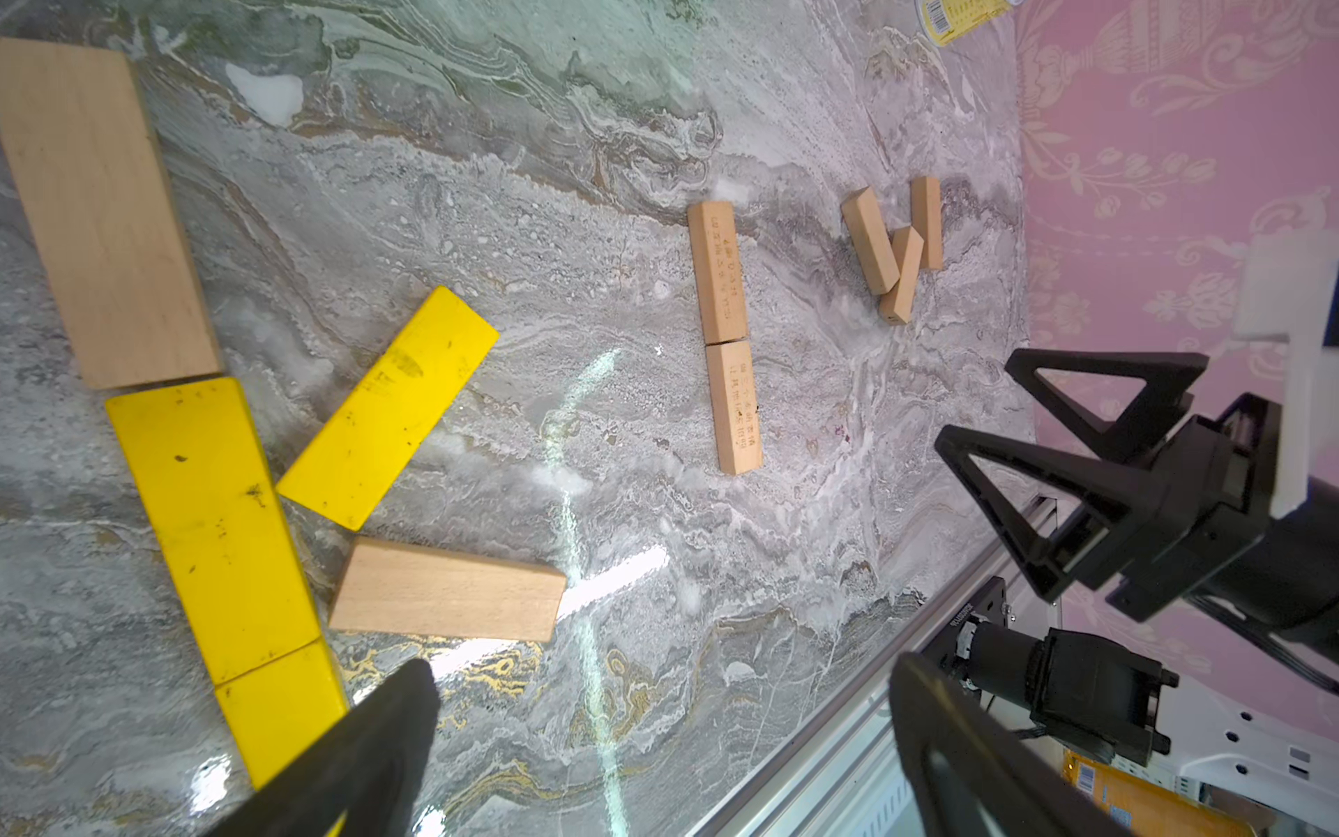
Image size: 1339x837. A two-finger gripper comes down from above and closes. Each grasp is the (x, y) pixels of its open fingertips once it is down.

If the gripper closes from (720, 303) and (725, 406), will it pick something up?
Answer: No

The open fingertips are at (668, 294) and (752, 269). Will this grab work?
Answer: Yes

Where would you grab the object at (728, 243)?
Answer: [[682, 346], [756, 338]]

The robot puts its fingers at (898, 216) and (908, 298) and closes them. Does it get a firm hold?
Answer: Yes

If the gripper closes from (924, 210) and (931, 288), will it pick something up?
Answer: No

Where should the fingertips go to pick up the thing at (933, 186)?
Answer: [[867, 296], [905, 223]]

